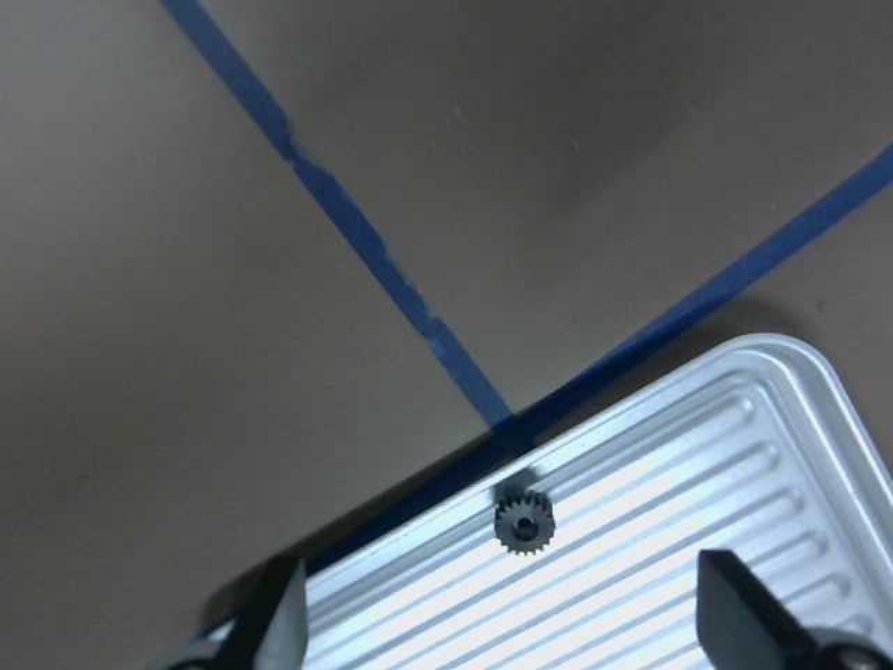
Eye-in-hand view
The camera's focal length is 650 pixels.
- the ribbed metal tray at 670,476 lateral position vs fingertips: 7.0 centimetres to the right.
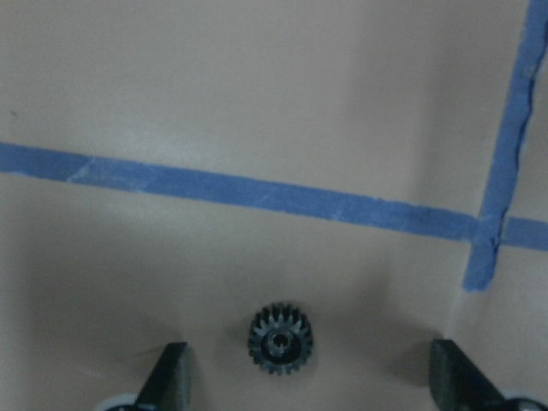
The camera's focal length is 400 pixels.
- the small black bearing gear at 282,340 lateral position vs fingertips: 1.0 centimetres to the left.
